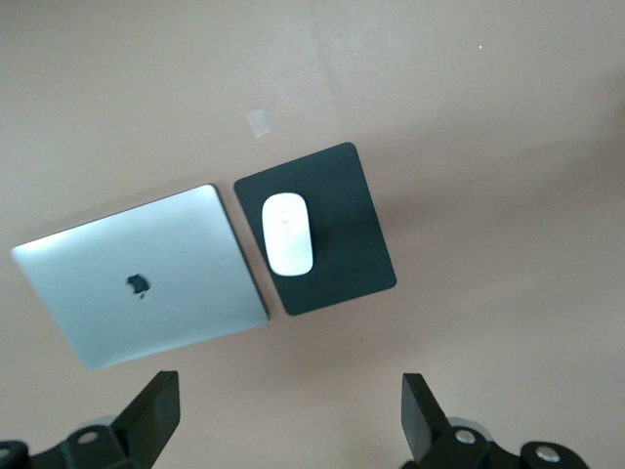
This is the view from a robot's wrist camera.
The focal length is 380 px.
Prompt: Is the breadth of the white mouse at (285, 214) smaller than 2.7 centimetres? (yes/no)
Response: no

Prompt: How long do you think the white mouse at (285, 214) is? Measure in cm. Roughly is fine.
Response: The longest measurement of the white mouse at (285, 214) is around 11 centimetres.

